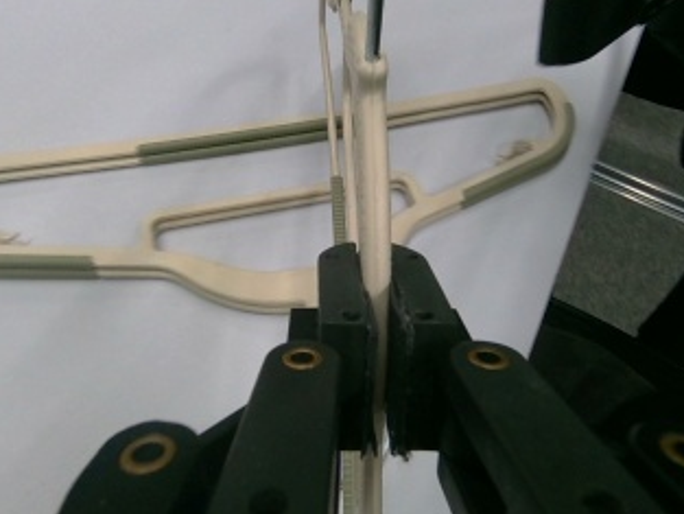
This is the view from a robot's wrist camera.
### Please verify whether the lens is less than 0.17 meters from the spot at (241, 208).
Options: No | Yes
No

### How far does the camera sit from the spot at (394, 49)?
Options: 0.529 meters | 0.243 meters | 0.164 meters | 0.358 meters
0.358 meters

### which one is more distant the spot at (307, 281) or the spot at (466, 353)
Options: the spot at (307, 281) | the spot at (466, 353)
the spot at (307, 281)

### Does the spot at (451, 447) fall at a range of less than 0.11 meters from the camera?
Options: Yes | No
Yes

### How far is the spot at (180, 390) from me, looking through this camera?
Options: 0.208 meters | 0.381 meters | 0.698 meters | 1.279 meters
0.208 meters

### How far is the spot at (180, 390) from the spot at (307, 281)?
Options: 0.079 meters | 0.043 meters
0.079 meters

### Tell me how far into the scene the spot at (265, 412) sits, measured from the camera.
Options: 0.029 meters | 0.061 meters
0.061 meters

